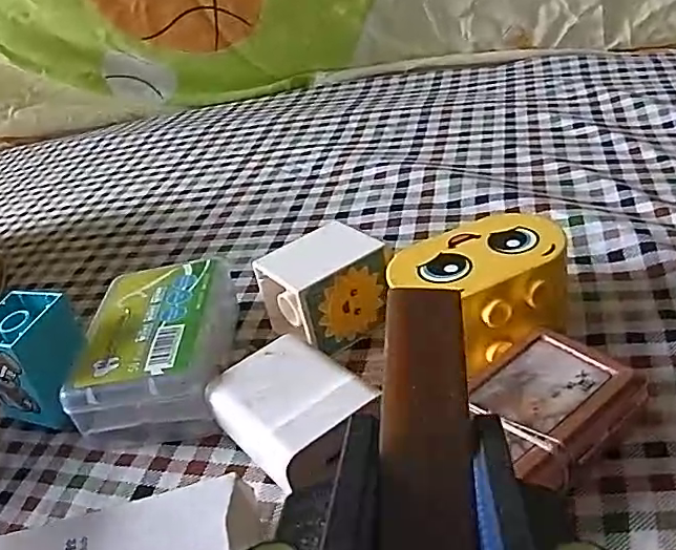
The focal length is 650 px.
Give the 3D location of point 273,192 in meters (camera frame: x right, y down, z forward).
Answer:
(-0.036, -0.046, 0.358)

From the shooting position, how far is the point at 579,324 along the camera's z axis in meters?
0.211

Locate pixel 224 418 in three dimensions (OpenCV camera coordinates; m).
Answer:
(-0.034, 0.042, 0.188)

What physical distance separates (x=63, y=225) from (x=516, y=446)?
33.3 centimetres

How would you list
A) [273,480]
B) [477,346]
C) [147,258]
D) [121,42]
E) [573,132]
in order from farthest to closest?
[121,42], [573,132], [147,258], [477,346], [273,480]

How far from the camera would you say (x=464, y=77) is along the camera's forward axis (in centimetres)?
46.9

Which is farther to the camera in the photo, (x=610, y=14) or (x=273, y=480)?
(x=610, y=14)

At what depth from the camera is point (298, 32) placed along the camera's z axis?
484mm

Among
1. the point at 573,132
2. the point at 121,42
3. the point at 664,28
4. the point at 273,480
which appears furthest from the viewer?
the point at 121,42

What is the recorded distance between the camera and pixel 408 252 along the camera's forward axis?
214 mm

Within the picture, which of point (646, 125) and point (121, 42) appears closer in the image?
point (646, 125)

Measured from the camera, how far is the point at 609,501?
14.9 cm

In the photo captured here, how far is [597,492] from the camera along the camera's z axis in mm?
153

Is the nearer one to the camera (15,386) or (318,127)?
(15,386)

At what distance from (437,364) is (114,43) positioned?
485mm

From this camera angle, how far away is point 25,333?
0.657ft

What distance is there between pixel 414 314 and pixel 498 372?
53 mm

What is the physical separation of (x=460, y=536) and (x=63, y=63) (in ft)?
1.840

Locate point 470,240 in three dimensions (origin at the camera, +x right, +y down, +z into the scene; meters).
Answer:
(0.044, -0.011, 0.212)

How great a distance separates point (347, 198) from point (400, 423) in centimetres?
22.8

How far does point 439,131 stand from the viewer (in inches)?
15.34

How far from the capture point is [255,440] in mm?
173

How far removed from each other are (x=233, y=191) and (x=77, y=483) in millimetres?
216
